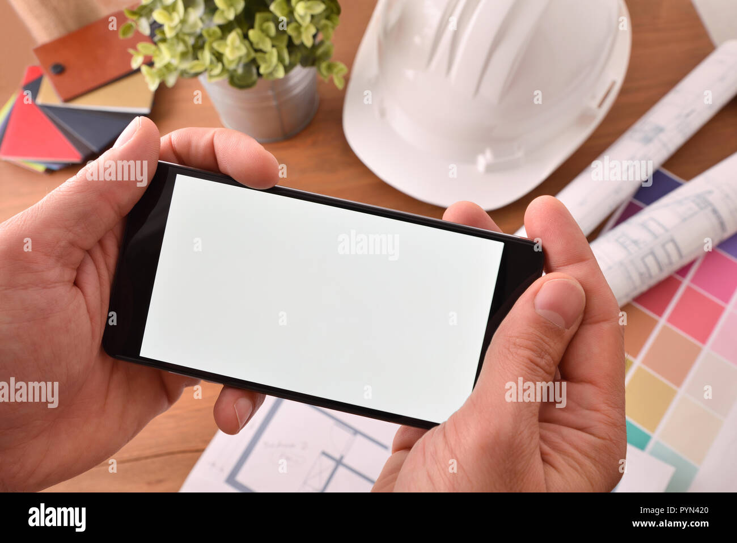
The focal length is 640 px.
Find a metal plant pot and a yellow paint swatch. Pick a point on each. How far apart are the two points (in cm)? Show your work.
Metal plant pot: pixel (267, 104), depth ≈ 50.7 cm
Yellow paint swatch: pixel (105, 96), depth ≈ 55.1 cm
Difference in the image plane ≈ 14.8 cm
Depth difference = 55.1 - 50.7 = 4.4 cm
Straight-line distance = sqrt(difference in the image plane^2 + depth difference^2) = sqrt(14.8^2 + 4.4^2) = 15.4 cm
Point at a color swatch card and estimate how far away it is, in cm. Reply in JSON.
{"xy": [88, 57], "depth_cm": 55.4}
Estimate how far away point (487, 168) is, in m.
0.514
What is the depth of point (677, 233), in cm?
48.5
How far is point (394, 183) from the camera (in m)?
0.517
